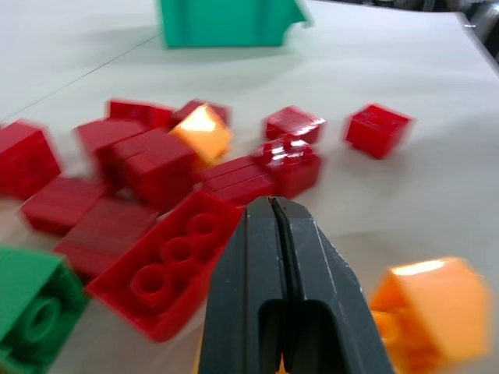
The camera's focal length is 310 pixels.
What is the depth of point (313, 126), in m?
0.205
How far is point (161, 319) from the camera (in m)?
0.106
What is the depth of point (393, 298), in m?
0.101
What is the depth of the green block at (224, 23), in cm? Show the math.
Real span ~ 14.4 cm
Opposite edges: (163, 23), (292, 23)
Apparent span = 292 - 163 = 129 px
Depth = focal length * real span / apparent span = 310 * 14.4 / 129 = 34.6 cm
